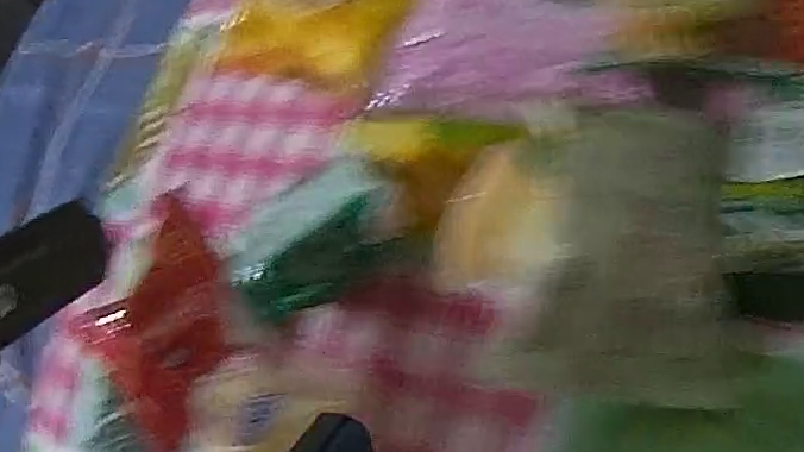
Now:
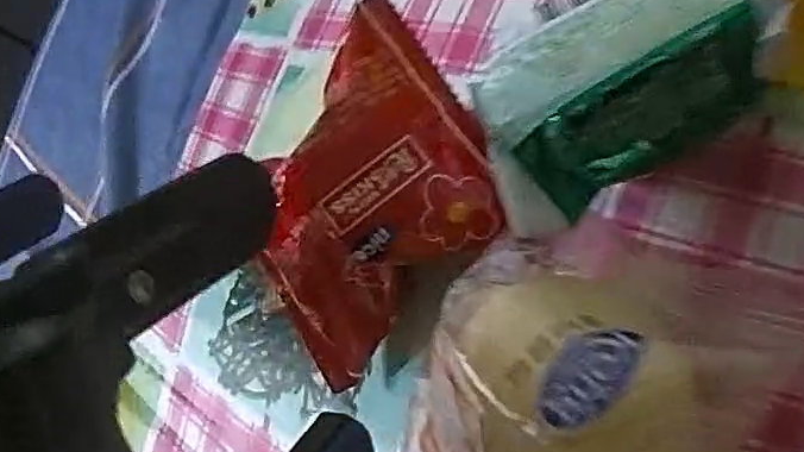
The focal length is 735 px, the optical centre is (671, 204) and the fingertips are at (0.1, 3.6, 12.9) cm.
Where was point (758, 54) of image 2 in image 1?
[364, 227]
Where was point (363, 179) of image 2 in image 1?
[169, 315]
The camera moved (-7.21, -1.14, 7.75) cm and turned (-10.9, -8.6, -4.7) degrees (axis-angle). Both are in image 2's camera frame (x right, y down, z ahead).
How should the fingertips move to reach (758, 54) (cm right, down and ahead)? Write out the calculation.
Same point in image 1: (364, 227)
Lens distortion: too large to triangulate
Depth ≈ 13.7 cm
Right of the camera = (x - centre x) · depth / focal length = (758 - 671) · 13.7 / 735 = 1.6 cm
Down from the camera = (y - centre y) · depth / focal length = (54 - 204) · 13.7 / 735 = -2.8 cm
Offset = (right, down, depth) - fingertips = (1.6, -2.8, 13.7) - (0.1, 3.6, 12.9) = (1.5, -6.4, 0.8) cm
Would closing now pinch that exact spot? no
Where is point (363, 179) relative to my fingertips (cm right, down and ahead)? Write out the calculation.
Same point in image 1: (169, 315)
Lens distortion: too large to triangulate
Depth ≈ 15.9 cm
Right of the camera ≈ -7.1 cm
Down from the camera ≈ -0.6 cm
Offset = (right, down, depth) - fingertips = (-7.1, -0.6, 15.9) - (0.1, 3.6, 12.9) = (-7.2, -4.2, 3.0) cm
Would closing now pinch that exact spot? no
